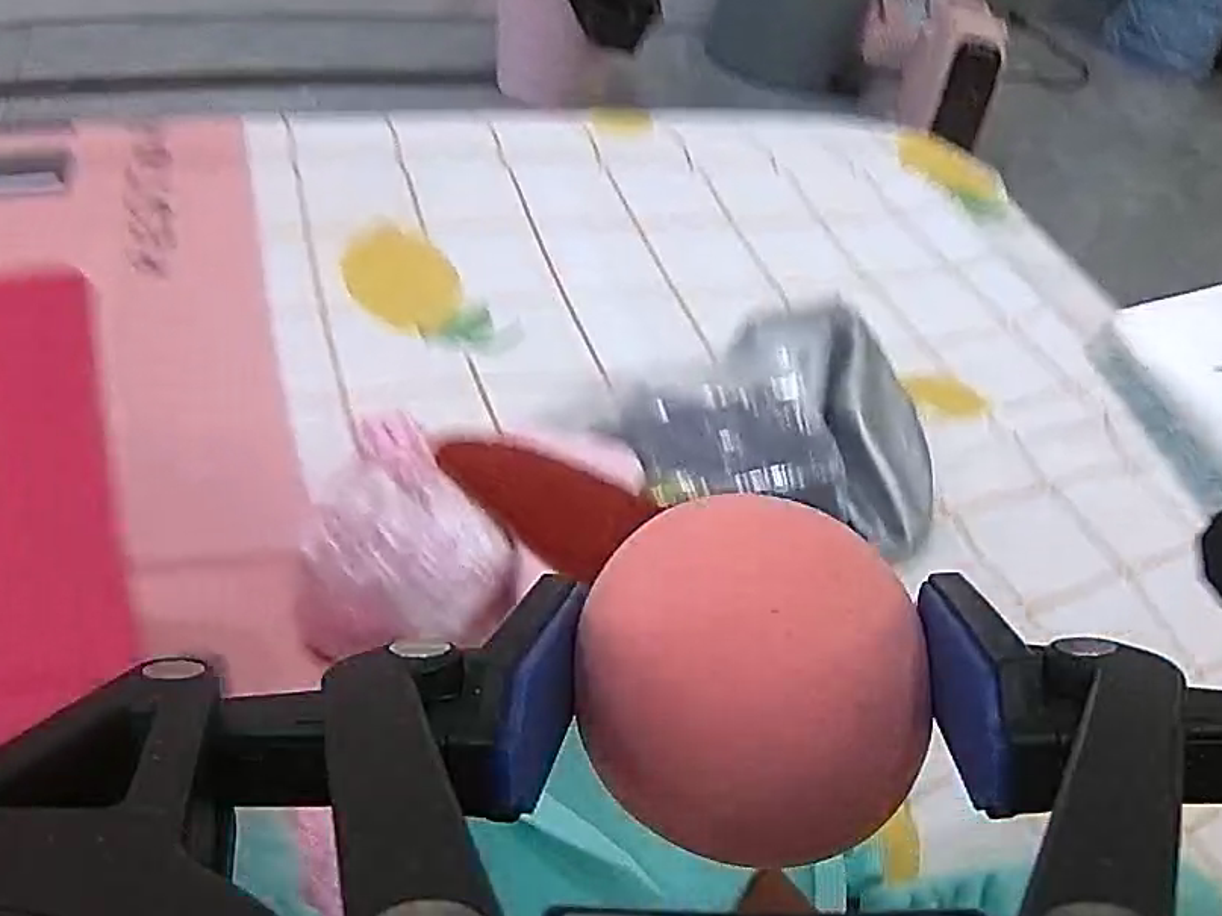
<question>How wide does the pink ball located at (754, 657) measure? In mm, please. Just the number.</question>
<answer>40</answer>
